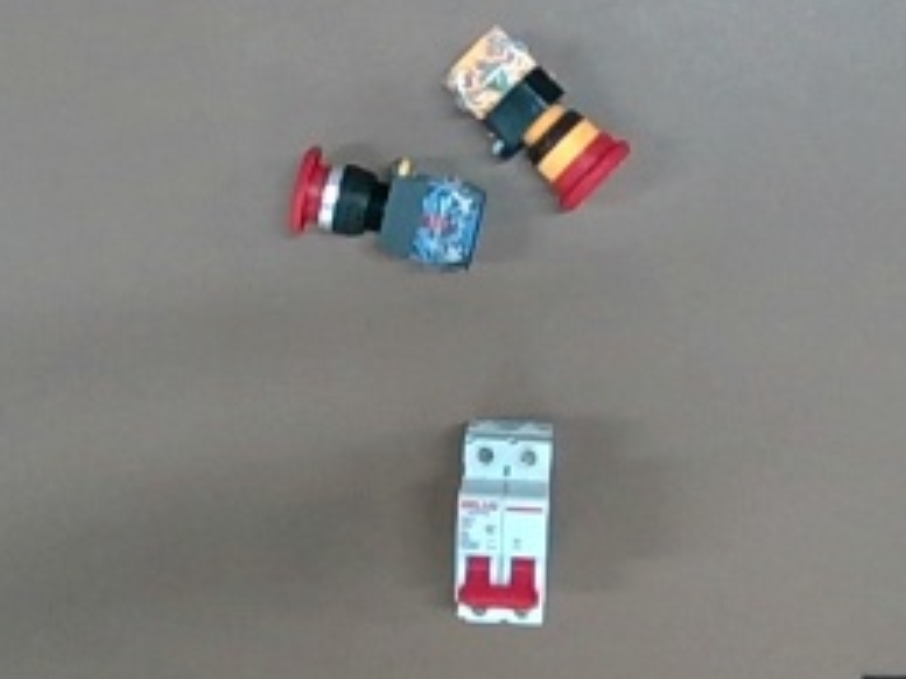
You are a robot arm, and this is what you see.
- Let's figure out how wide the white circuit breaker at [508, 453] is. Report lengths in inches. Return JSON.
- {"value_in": 1.3}
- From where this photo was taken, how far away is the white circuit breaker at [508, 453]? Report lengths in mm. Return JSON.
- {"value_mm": 548}
